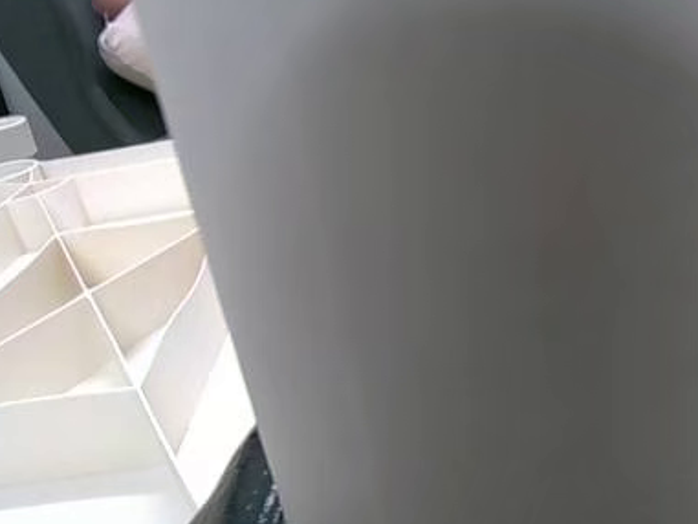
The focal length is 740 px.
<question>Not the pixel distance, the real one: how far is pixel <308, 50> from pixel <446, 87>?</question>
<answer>About 0.8 centimeters</answer>
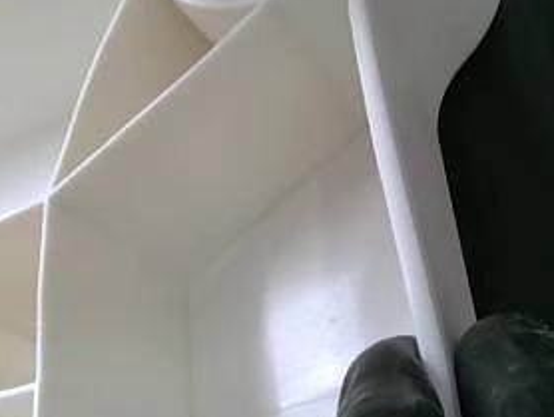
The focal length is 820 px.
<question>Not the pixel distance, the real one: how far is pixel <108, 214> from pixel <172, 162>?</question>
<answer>About 1.7 centimeters</answer>
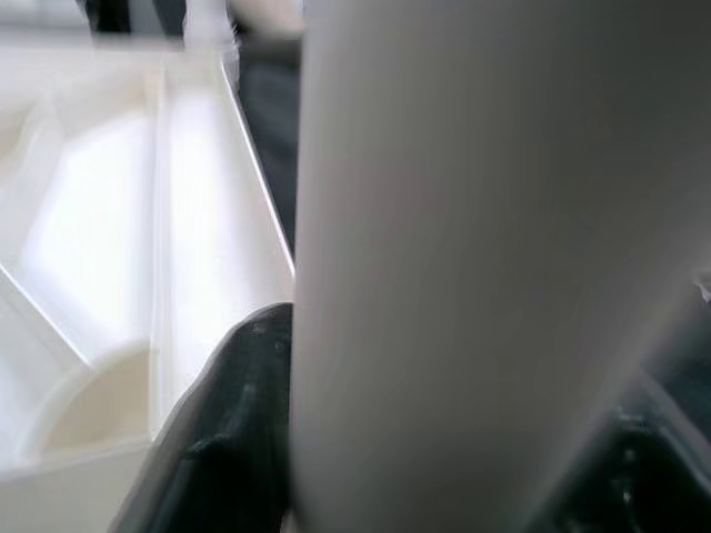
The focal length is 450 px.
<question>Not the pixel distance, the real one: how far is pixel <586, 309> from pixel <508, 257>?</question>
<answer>About 1.3 centimeters</answer>
